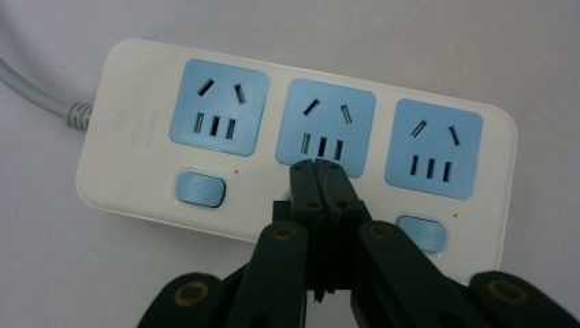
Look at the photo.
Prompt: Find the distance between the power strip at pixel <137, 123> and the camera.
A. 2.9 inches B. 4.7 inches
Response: B

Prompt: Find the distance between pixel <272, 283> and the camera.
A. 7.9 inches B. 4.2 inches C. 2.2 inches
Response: C

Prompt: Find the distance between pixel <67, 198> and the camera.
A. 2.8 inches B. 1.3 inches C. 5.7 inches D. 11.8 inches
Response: C

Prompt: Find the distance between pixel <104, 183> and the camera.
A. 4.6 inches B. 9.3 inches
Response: A

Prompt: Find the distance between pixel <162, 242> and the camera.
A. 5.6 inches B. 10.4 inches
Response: A

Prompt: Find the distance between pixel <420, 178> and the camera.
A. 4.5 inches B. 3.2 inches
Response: A

